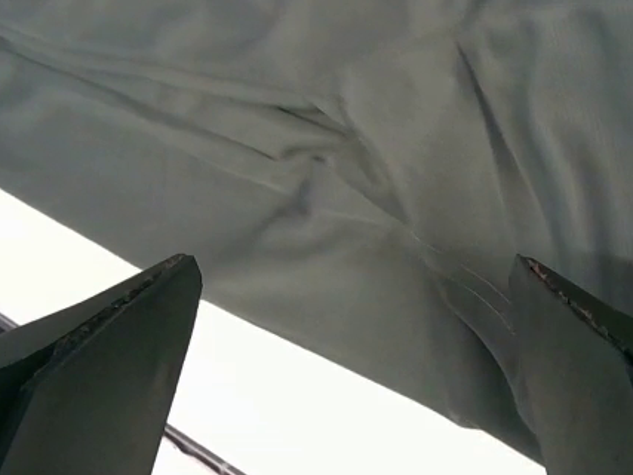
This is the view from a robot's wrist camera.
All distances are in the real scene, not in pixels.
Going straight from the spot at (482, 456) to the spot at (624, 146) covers 14.2 centimeters.
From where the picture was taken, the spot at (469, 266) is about 21.8 centimeters away.
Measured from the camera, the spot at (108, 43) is 31.5 centimeters away.
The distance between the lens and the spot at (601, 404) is 9.0 centimeters.
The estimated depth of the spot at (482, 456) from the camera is 24.2 centimeters.
